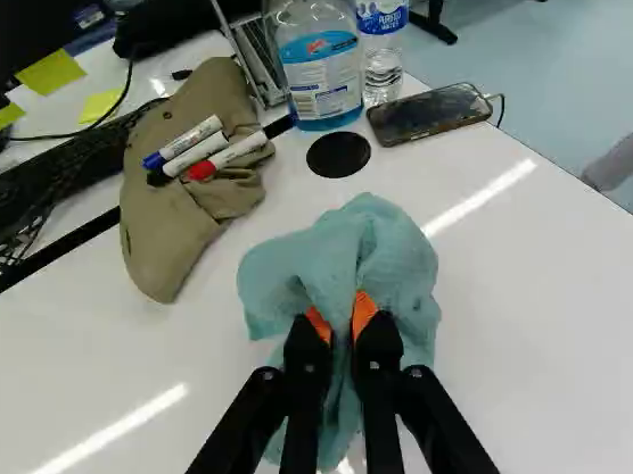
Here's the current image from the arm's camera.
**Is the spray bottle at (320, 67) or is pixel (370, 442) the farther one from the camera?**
the spray bottle at (320, 67)

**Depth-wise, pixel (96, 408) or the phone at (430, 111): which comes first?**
pixel (96, 408)

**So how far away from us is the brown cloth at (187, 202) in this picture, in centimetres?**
35.4 centimetres

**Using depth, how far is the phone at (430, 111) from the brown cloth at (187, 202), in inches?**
13.7 inches

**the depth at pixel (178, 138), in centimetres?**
39.8 centimetres

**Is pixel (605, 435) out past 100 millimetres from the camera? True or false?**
true

